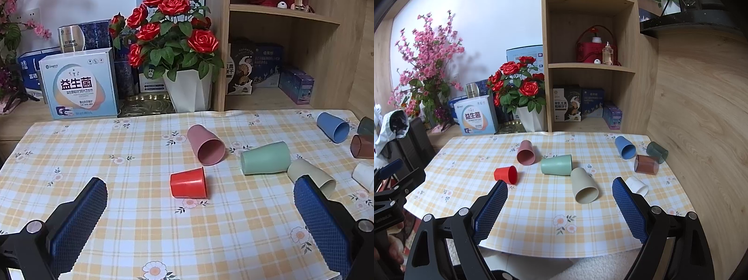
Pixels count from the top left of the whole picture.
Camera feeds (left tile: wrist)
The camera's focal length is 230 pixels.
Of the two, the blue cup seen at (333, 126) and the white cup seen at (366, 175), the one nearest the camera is the white cup.
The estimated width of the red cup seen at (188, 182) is 7 centimeters.
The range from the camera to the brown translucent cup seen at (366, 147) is 53 centimeters.
